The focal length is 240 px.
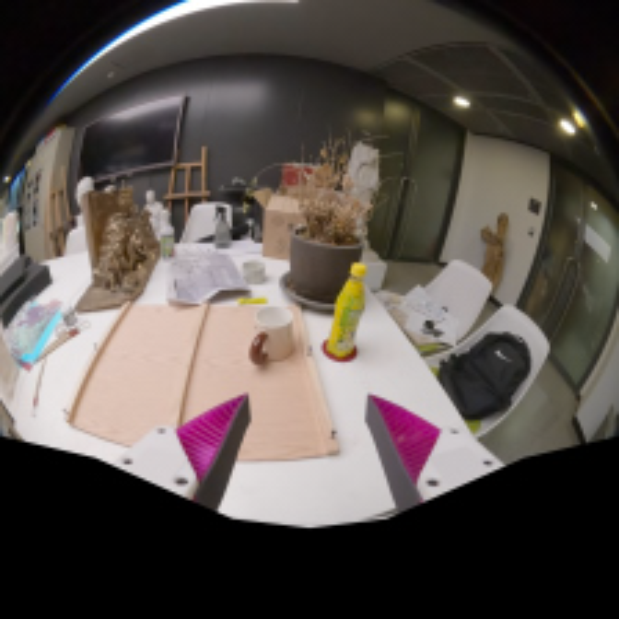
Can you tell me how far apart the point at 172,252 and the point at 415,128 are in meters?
3.469

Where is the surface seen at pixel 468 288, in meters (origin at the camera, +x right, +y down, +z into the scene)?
(0.945, -0.119, 1.215)

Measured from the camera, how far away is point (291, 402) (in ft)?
1.469

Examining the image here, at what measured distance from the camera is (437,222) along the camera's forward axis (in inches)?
133.73

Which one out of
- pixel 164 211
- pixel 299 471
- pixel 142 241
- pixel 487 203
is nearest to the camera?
pixel 299 471

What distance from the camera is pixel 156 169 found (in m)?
1.888

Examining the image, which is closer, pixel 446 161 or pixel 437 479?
pixel 437 479

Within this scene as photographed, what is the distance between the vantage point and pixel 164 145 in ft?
5.607

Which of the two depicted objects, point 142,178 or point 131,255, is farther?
point 142,178

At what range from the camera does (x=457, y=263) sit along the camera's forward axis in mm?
1309

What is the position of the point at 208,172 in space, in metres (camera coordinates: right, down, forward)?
(-1.076, -1.445, 2.108)

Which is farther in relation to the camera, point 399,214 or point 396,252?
point 396,252

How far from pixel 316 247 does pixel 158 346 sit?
0.486 meters

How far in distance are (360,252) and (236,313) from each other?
402 mm

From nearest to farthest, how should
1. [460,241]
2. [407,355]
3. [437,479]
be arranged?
[437,479] < [407,355] < [460,241]

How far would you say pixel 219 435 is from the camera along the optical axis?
10.5 cm

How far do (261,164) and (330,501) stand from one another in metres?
2.727

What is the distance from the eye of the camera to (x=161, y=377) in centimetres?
43.4

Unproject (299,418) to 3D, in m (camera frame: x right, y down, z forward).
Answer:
(-0.019, 0.204, 0.418)

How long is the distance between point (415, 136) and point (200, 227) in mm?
3067

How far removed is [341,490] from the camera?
0.302 meters

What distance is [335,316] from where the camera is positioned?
0.528 meters

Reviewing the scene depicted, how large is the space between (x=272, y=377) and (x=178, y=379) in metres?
0.201
